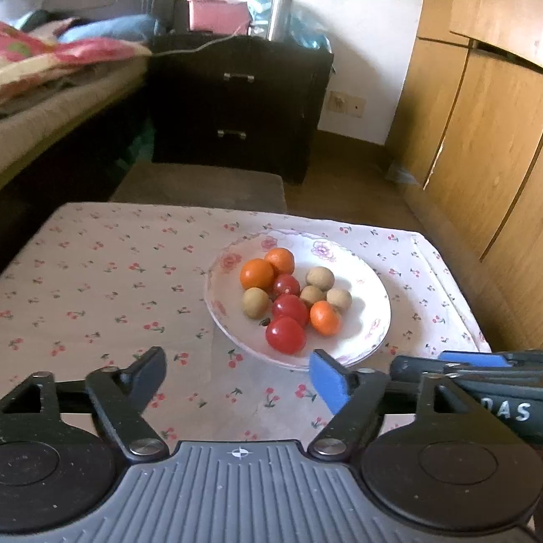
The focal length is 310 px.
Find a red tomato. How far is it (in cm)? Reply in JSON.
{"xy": [285, 334], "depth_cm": 25.9}
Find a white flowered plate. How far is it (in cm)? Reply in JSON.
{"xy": [366, 319], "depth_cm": 29.7}
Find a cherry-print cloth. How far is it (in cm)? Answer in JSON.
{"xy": [107, 283], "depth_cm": 31.4}
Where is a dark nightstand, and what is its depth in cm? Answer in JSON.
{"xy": [239, 102], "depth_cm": 88.4}
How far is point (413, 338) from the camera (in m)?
0.305
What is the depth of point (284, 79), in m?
0.823
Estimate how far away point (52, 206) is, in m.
0.438
